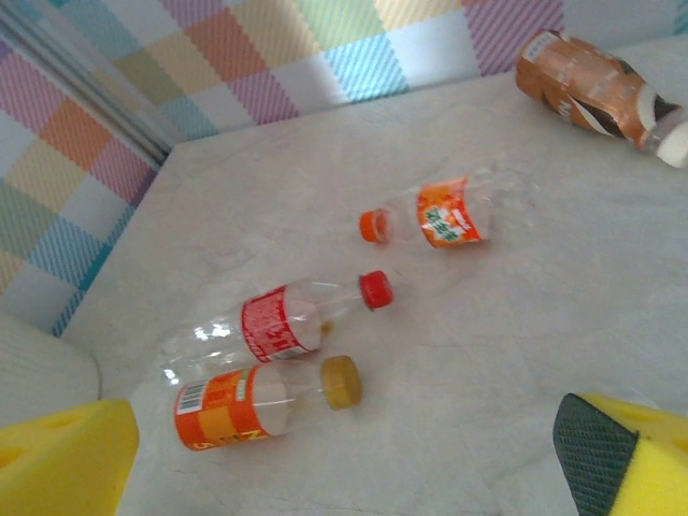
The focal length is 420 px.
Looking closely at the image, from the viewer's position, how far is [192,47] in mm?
576

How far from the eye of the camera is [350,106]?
1.862 feet

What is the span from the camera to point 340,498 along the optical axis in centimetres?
30.9

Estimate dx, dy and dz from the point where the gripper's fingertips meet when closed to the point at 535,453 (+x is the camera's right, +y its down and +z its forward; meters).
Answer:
(0.124, 0.088, 0.173)

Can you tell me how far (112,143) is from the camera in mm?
748

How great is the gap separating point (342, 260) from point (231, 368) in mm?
152

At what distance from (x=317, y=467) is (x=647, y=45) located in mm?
475

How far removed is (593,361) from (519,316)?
0.057 metres

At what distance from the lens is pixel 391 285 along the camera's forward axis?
38.6 cm

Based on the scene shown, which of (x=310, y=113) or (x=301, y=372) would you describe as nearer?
(x=301, y=372)

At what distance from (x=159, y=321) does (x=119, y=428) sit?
18.56 inches

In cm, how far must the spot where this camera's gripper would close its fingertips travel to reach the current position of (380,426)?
25.0

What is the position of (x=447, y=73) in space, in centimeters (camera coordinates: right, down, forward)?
(12.8, -21.9, 49.4)

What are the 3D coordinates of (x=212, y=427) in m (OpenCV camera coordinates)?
(-0.100, 0.132, 0.331)

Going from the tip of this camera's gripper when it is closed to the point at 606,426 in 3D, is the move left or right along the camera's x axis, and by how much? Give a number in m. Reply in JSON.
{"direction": "right", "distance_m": 0.047}

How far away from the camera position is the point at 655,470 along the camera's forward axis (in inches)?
2.54

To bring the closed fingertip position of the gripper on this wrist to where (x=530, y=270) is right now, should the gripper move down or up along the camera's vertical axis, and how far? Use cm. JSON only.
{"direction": "up", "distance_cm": 2.6}

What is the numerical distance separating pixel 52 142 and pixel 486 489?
0.757m

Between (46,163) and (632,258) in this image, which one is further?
(46,163)

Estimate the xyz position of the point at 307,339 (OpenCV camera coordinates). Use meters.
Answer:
(-0.026, 0.068, 0.360)

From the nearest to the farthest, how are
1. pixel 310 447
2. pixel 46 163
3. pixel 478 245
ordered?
pixel 310 447 < pixel 478 245 < pixel 46 163

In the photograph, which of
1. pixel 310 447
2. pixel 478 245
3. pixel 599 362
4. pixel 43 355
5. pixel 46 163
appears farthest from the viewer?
pixel 46 163

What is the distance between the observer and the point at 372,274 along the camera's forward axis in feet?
1.137

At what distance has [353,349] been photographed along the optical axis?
37.0cm

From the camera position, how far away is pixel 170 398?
1.456ft

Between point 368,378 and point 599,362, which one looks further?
point 368,378

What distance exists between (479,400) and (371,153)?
306mm
